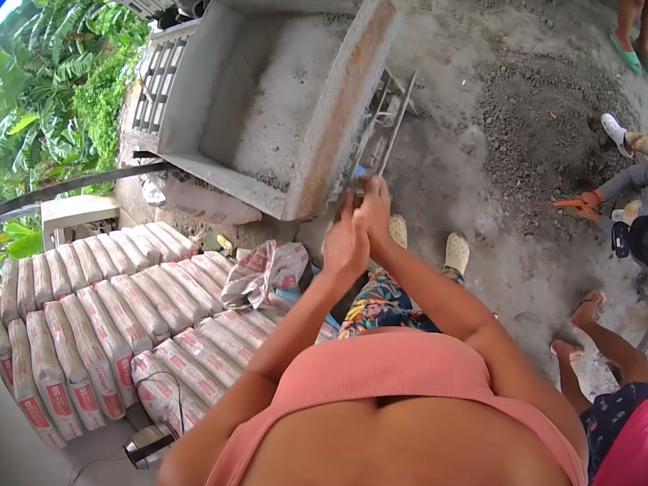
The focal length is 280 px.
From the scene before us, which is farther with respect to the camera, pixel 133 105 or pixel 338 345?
pixel 133 105

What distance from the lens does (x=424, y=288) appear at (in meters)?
0.376

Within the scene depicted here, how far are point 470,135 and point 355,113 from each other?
0.879 metres

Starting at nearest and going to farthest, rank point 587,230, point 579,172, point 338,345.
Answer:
point 338,345 → point 579,172 → point 587,230

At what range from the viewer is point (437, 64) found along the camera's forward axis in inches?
39.98

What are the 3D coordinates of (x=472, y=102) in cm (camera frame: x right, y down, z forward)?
(65.6, -65.7, 100.5)

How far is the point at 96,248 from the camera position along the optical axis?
1291 mm

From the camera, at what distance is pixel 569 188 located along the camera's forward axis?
80.4 centimetres

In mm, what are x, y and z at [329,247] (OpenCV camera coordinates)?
(9, 7, 432)

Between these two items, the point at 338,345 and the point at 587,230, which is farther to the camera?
the point at 587,230

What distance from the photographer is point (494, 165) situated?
101.5 centimetres

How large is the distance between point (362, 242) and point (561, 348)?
1.250 m

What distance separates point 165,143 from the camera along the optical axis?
591mm

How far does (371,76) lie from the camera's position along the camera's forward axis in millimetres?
432

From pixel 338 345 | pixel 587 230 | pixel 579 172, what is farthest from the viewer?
pixel 587 230

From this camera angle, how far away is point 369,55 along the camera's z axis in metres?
0.392

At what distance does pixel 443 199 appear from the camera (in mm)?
1162

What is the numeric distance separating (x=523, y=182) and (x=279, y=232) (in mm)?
1293

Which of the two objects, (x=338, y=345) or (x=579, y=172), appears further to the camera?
(x=579, y=172)

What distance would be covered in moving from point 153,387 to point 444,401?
3.256 feet

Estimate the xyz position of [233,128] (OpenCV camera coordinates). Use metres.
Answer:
(-0.226, -0.287, 0.624)

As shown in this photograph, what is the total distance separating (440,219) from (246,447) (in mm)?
1189

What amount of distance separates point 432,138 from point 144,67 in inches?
53.67
